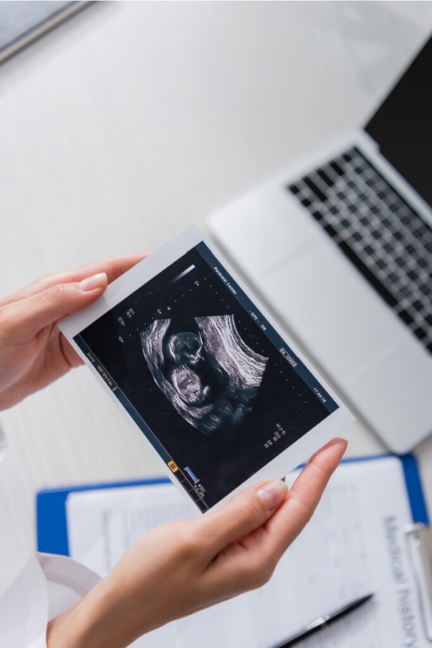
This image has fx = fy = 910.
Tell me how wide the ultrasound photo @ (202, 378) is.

Just about 4.3 in.

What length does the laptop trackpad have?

Roughly 4.6 in.

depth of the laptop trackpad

About 31.6 in from the camera.

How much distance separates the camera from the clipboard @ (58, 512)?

It's roughly 29.5 in from the lens.

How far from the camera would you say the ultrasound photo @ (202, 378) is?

Around 24.9 in.

